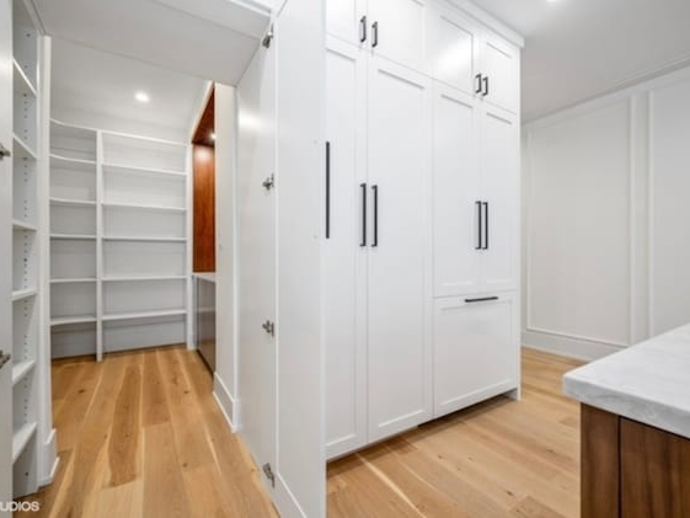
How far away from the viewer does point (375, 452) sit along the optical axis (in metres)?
1.66

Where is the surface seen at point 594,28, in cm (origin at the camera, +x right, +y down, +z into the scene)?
(169, -157, 218)

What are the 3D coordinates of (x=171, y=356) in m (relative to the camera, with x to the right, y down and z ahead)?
(-1.87, 1.04, 3.18)

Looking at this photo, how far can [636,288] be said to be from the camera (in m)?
2.84

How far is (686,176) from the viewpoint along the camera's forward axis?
261cm

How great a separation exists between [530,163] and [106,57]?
13.7 feet

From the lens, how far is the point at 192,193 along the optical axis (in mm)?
3532

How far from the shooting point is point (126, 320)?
331 cm

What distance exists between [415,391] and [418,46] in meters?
1.93

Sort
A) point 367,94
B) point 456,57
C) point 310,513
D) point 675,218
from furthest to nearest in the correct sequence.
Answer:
point 675,218 > point 456,57 > point 367,94 > point 310,513

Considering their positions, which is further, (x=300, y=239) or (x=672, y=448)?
(x=300, y=239)

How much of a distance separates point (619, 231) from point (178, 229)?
4.60 metres

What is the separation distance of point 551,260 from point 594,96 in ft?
5.24

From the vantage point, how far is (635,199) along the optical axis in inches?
112

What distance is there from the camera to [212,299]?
253 cm

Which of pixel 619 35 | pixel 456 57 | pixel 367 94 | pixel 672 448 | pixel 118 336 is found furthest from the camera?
pixel 118 336

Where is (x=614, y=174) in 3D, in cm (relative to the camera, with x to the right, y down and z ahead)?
(248, -79, 297)

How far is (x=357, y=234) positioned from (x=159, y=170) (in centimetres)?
303

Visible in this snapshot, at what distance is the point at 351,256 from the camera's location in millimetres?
1490

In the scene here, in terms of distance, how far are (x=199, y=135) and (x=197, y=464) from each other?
305 cm

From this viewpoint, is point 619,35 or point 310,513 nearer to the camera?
point 310,513

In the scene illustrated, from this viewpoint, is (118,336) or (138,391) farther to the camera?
(118,336)

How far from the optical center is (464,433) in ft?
6.07
